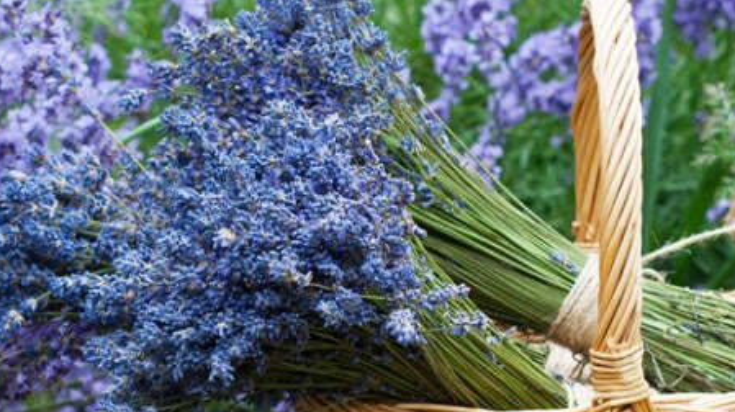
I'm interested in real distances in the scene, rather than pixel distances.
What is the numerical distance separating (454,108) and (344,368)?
5.37ft

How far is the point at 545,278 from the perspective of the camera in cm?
229

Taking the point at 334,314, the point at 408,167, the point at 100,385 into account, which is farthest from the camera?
the point at 100,385

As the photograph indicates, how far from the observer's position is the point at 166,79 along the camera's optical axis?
2.26 meters

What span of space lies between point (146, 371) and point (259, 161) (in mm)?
310

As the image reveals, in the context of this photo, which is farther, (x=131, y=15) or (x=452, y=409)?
(x=131, y=15)

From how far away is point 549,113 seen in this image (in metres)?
3.59

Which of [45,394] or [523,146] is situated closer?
[45,394]

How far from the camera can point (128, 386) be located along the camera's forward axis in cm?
202

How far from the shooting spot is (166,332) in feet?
6.39

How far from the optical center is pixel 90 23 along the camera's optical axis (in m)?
3.59

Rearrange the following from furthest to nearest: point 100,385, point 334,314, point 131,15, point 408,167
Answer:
point 131,15 → point 100,385 → point 408,167 → point 334,314

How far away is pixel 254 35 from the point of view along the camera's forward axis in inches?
86.1

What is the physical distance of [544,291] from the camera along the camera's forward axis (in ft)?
7.51

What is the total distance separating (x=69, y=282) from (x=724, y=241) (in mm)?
2165

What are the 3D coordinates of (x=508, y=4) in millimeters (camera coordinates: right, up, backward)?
(292, 420, -3274)

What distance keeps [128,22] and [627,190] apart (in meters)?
2.16

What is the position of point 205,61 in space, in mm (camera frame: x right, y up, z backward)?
(-229, 204, -2196)

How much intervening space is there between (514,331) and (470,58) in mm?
822

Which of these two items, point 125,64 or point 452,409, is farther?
point 125,64

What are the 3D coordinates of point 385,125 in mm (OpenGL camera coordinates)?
(24, 110, -2133)

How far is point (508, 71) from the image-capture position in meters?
3.29

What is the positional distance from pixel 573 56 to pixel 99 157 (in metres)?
1.28
